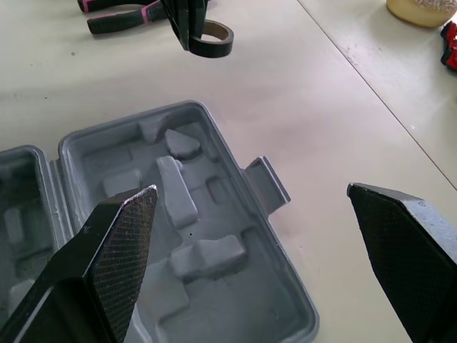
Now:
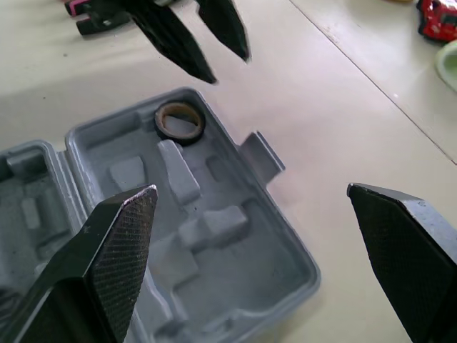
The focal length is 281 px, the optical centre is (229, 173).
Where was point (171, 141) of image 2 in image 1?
[171, 157]
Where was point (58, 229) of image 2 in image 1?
[41, 245]
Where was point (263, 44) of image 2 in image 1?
[278, 60]
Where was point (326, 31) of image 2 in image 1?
[346, 51]
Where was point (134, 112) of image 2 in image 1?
[136, 122]
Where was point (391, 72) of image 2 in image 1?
[410, 101]
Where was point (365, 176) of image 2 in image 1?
hidden
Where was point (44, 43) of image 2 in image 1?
[51, 40]
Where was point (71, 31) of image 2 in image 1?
[82, 28]
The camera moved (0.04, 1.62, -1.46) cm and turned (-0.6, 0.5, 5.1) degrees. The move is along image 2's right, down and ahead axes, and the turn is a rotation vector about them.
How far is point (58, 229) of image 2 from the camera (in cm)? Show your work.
In image 1: (41, 245)
Lens distortion: small
Without the rotation = (41, 245) rotated by (0.6, -0.5, -5.1) degrees = (45, 259)
Disparity in y = 259 - 229 = 30 px
Pixels from centre = 259 - 173 = 86 px
Depth = (focal length · move down - pixels from centre · move ahead) / disparity = (281 · 1.62 - 86 · (-1.46)) / 30 = (455.22 - (-125.56)) / 30 = 580.78 / 30 = 19.4 cm
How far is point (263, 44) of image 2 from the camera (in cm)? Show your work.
In image 1: (278, 60)
Lens distortion: small
Without the rotation = (278, 60) rotated by (0.6, -0.5, -5.1) degrees = (265, 53)
Disparity in y = 53 - 44 = 9 px, too small to triangulate
Depth by eye ≈ 31.8 cm
